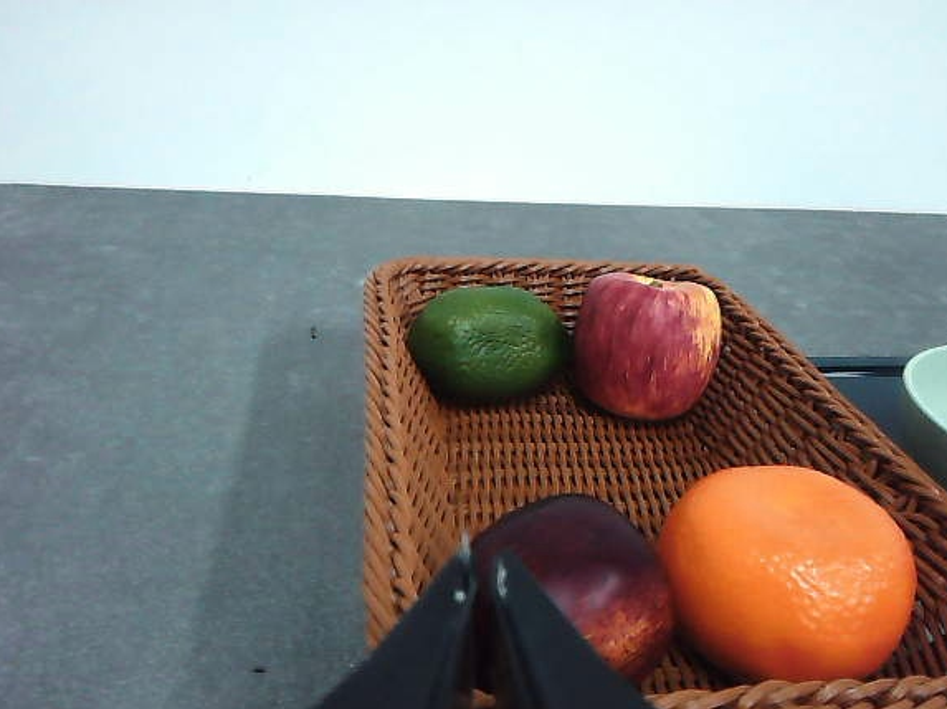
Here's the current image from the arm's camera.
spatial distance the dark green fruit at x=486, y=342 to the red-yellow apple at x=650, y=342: 3 inches.
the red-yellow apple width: 3 inches.
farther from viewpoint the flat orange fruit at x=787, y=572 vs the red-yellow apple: The red-yellow apple.
